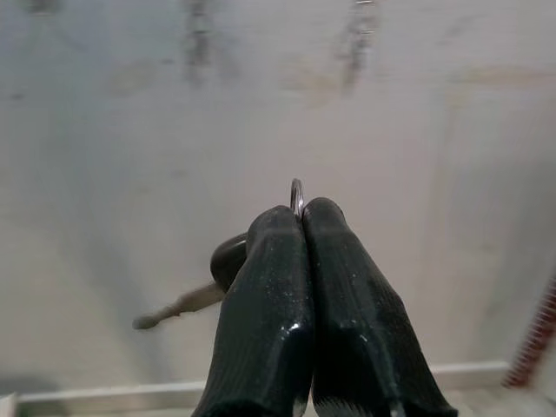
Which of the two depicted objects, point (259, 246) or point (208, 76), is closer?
point (259, 246)

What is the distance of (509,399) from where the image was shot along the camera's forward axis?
911 mm

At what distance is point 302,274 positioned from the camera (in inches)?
2.57

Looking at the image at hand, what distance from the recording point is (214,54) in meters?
0.514

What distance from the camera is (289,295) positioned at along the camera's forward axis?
2.36 inches

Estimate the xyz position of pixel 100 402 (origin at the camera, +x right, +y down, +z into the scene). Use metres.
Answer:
(-0.450, 0.507, 0.897)

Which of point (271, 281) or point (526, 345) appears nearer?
point (271, 281)

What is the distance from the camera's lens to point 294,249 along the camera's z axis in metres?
0.070

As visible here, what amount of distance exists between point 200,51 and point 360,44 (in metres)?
0.233

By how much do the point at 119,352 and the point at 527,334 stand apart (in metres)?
0.964

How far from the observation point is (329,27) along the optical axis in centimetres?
49.8

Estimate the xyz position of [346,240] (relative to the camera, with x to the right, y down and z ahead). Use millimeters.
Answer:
(14, 8, 72)

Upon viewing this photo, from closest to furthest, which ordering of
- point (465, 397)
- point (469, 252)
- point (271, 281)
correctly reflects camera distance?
point (271, 281)
point (469, 252)
point (465, 397)

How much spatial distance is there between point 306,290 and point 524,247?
35.01 inches

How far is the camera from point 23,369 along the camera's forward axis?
85.0cm

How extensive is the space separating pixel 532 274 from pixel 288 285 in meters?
0.936

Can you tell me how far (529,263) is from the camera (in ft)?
2.562
